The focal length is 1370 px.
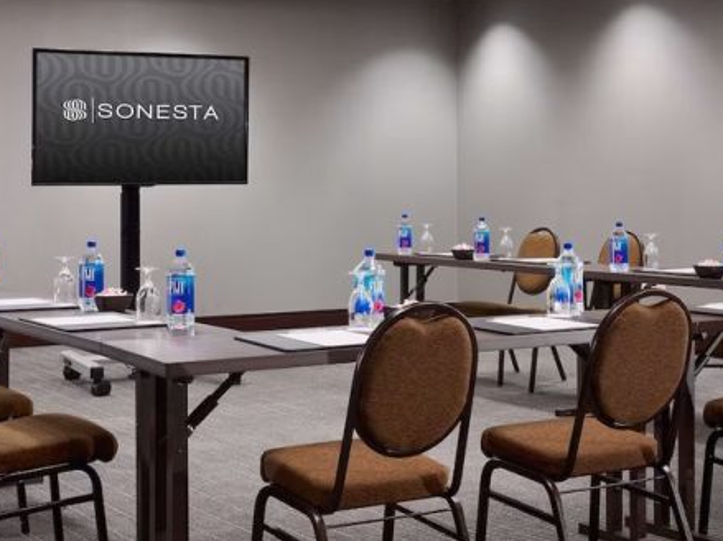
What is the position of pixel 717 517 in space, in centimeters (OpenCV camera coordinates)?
(121, 84, 467)

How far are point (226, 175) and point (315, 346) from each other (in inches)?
167

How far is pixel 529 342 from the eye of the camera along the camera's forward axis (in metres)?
3.81

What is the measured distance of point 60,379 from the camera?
8.04 metres

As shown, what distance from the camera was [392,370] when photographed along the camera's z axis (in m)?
3.21

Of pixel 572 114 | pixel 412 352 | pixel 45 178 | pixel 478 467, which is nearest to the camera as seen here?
pixel 412 352

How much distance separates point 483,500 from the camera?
3.84 m

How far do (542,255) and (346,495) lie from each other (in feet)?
15.8

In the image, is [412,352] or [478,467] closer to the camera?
[412,352]

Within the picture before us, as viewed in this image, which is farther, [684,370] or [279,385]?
[279,385]

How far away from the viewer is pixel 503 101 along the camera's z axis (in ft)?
34.3

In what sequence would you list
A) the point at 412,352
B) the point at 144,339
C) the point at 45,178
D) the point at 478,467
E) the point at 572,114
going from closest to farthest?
the point at 412,352, the point at 144,339, the point at 478,467, the point at 45,178, the point at 572,114

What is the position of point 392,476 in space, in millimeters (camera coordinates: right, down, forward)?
(76, 502, 3348)

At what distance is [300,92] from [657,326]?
6971 mm

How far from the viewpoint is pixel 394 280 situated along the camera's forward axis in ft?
36.1

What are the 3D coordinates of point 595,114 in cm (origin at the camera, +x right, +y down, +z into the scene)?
(163, -109, 958)

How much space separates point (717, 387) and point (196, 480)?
3448 millimetres

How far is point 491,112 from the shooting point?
10582 millimetres

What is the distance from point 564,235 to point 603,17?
1.58m

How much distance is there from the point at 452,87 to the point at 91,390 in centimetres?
458

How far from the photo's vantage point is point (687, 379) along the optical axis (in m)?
4.08

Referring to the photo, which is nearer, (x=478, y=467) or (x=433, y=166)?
(x=478, y=467)

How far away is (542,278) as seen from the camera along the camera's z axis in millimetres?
7725
